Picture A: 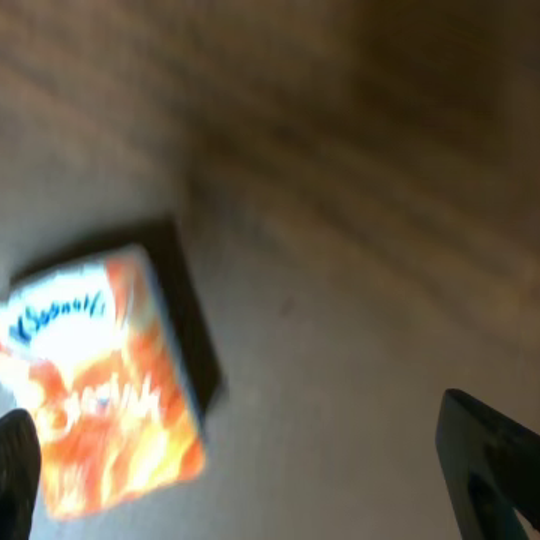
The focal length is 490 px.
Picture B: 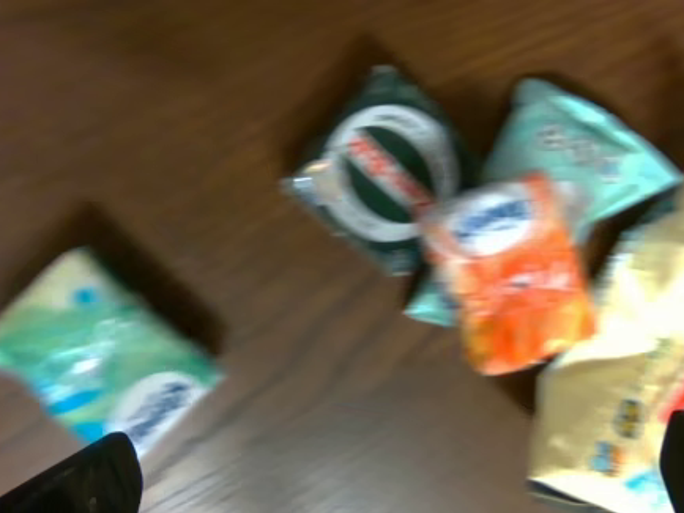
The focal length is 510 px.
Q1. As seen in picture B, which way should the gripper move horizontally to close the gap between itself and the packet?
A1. Left

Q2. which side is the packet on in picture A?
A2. Left

